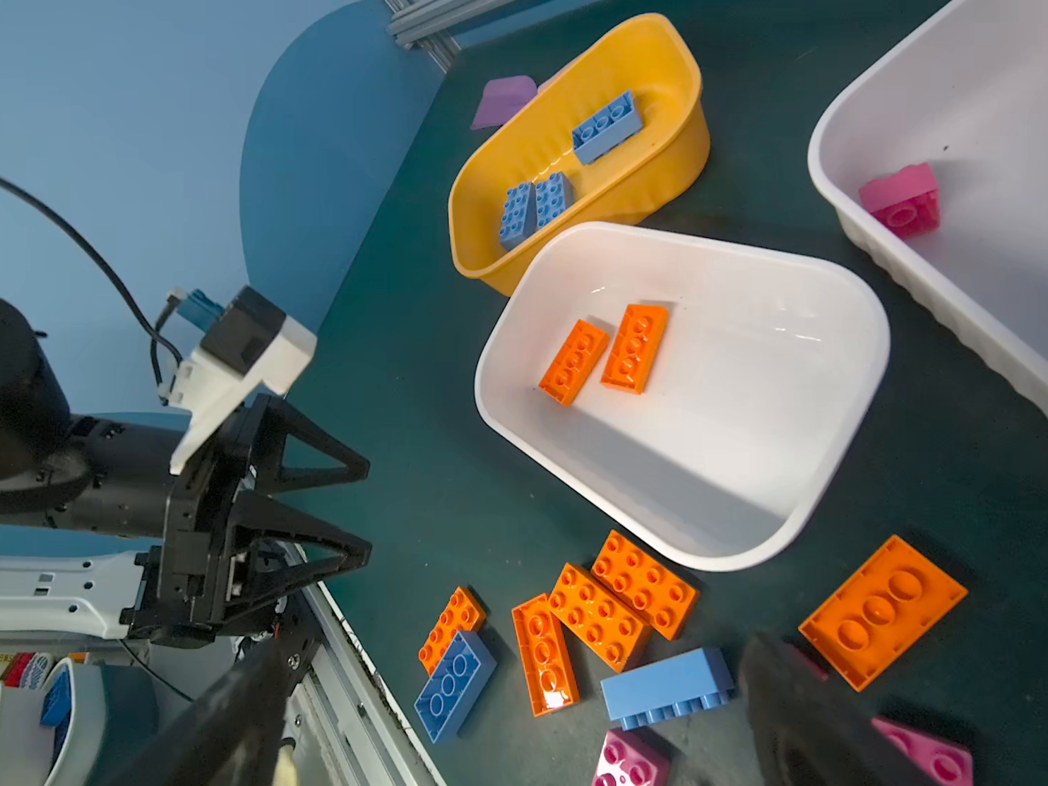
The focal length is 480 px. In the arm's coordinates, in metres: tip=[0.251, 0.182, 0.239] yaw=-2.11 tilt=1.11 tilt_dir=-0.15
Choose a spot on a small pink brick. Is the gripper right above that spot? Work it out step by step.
Small pink brick: pixel (634, 769)
Where the gripper would land: (758, 666)
Gap right in the picture ≈ -0.070 m
Gap up in the picture ≈ -0.045 m
Picture right, in the arm's axes = (cos(yaw), sin(yaw)) = (cos(-2.11), sin(-2.11)) = (-0.513, -0.858)
Picture up, in the arm's axes = (-sin(yaw), cos(yaw)) = (0.858, -0.513)
Move = gap right × picture right + gap up × picture up = -0.070 × (-0.513, -0.858) + (-0.045) × (0.858, -0.513) = (-0.003, 0.083) m
Target = tip + move = (0.251, 0.182) + (-0.003, 0.083) = (0.248, 0.265) m
Length of the move = √((-0.003)² + 0.083²) = 0.083 m
Lined up (within 0.02 m)? 0.083 ≥ 0.02, so no
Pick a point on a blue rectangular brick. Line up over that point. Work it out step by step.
Blue rectangular brick: pixel (686, 683)
Where the gripper would land: (758, 666)
Gap right in the picture ≈ -0.031 m
Gap up in the picture ≈ -0.007 m
Picture right, in the arm's axes = (cos(yaw), sin(yaw)) = (cos(-2.11), sin(-2.11)) = (-0.513, -0.858)
Picture up, in the arm's axes = (-sin(yaw), cos(yaw)) = (0.858, -0.513)
Move = gap right × picture right + gap up × picture up = -0.031 × (-0.513, -0.858) + (-0.007) × (0.858, -0.513) = (0.010, 0.030) m
Target = tip + move = (0.251, 0.182) + (0.010, 0.030) = (0.261, 0.212) m
Length of the move = √(0.010² + 0.030²) = 0.032 m
Lined up before the move (within 0.02 m)? 0.032 ≥ 0.02, so no
